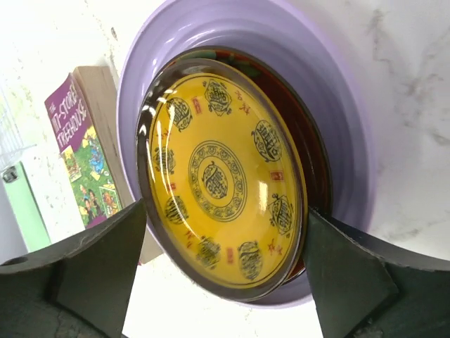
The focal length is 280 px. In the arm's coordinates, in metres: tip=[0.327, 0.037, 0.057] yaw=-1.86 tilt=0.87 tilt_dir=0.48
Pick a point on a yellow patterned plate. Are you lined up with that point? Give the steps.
Yellow patterned plate: at (222, 181)
Spot straight below the gripper: (241, 197)
Gap right in the image ≈ -0.015 m
Gap up in the image ≈ 0.006 m
Image right, in the arm's axes = (cos(yaw), sin(yaw)) = (cos(-1.86), sin(-1.86)) = (-0.285, -0.958)
Image up, in the arm's axes = (-sin(yaw), cos(yaw)) = (0.958, -0.285)
Move = gap right × image right + gap up × image up = -0.015 × (-0.285, -0.958) + 0.006 × (0.958, -0.285) = (0.010, 0.013) m
Target = tip + move = (0.327, 0.037) + (0.010, 0.013) = (0.337, 0.050) m
Length of the move = √(0.010² + 0.013²) = 0.016 m
Lined up (within 0.02 m)? 0.016 < 0.02, so yes
